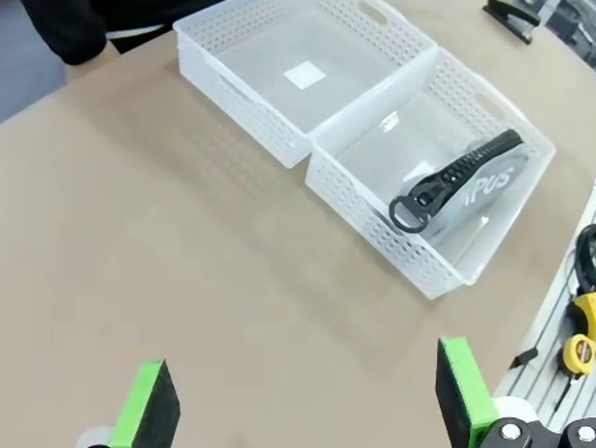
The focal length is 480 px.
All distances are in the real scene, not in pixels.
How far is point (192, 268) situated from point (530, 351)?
0.518 metres

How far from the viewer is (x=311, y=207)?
52.5 cm

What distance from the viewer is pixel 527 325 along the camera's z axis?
1.731 ft

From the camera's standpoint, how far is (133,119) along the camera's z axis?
0.521 metres

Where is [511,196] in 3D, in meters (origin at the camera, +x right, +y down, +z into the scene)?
(0.268, -0.034, 0.560)

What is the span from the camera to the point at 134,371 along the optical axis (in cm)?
39.3

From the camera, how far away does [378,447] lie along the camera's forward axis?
0.416m

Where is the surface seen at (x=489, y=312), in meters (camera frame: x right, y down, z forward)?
(0.222, 0.101, 0.521)

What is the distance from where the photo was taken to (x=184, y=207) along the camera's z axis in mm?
485

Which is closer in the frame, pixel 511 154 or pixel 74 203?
pixel 74 203

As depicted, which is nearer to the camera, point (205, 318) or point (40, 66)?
point (205, 318)

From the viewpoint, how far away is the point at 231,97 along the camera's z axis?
52.5cm

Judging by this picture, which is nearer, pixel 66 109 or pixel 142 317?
pixel 142 317

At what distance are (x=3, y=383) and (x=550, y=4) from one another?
8.374 feet

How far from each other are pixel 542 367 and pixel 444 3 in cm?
67.5

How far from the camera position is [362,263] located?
1.668 ft

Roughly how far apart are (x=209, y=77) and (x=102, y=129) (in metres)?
0.137
